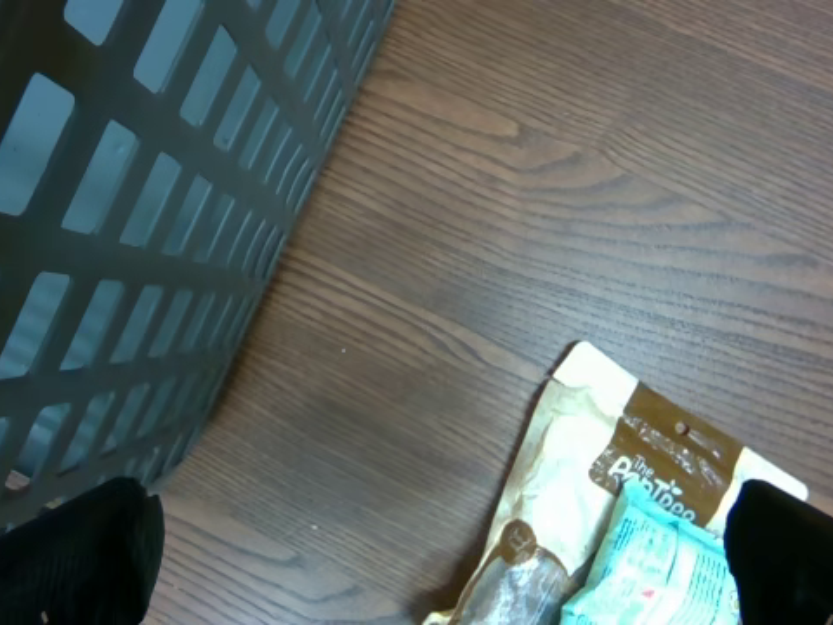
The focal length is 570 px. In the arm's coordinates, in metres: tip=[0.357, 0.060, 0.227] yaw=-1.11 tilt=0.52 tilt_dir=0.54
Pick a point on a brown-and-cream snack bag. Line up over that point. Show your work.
Brown-and-cream snack bag: pixel (613, 434)
Where the gripper would land: (439, 397)
Offset right in the image ≈ 0.096 m
Offset up in the image ≈ -0.018 m
Image right, in the arm's axes = (cos(yaw), sin(yaw)) = (cos(-1.11), sin(-1.11)) = (0.445, -0.896)
Image up, in the arm's axes = (-sin(yaw), cos(yaw)) = (0.896, 0.445)
Move = offset right × image right + offset up × image up = 0.096 × (0.445, -0.896) + (-0.018) × (0.896, 0.445) = (0.027, -0.094) m
New position = tip + move = (0.357, 0.060) + (0.027, -0.094) = (0.384, -0.034) m
Length of the move = √(0.027² + (-0.094)²) = 0.098 m
Lined up already (within 0.02 m)? 0.098 ≥ 0.02, so no
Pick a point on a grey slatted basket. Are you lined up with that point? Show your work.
Grey slatted basket: pixel (111, 335)
Where the gripper would land: (439, 397)
Offset right in the image ≈ -0.097 m
Offset up in the image ≈ 0.031 m
Image right, in the arm's axes = (cos(yaw), sin(yaw)) = (cos(-1.11), sin(-1.11)) = (0.445, -0.896)
Image up, in the arm's axes = (-sin(yaw), cos(yaw)) = (0.896, 0.445)
Move = offset right × image right + offset up × image up = -0.097 × (0.445, -0.896) + 0.031 × (0.896, 0.445) = (-0.015, 0.101) m
New position = tip + move = (0.357, 0.060) + (-0.015, 0.101) = (0.342, 0.161) m
Length of the move = √((-0.015)² + 0.101²) = 0.102 m
Lined up (within 0.02 m)? 0.102 ≥ 0.02, so no
